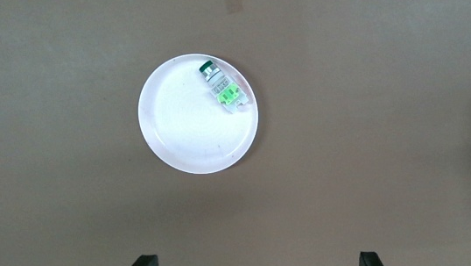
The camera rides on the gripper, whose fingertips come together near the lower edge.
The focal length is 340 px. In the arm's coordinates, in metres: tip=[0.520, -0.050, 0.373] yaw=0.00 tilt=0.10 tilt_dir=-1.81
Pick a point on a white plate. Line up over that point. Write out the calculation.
White plate: pixel (187, 128)
Going straight down, the gripper lands at: (282, 125)
Gap right in the picture ≈ -0.151 m
Gap up in the picture ≈ -0.002 m
Picture right, in the arm's axes = (cos(yaw), sin(yaw)) = (cos(0.00), sin(0.00)) = (1.000, 0.000)
Picture up, in the arm's axes = (-sin(yaw), cos(yaw)) = (0.000, 1.000)
Move = gap right × picture right + gap up × picture up = -0.151 × (1.000, 0.000) + (-0.002) × (0.000, 1.000) = (-0.151, -0.002) m
New position = tip + move = (0.520, -0.050) + (-0.151, -0.002) = (0.369, -0.052) m
Distance to move = √((-0.151)² + (-0.002)²) = 0.151 m
Lined up before moving (within 0.02 m)? 0.151 ≥ 0.02, so no
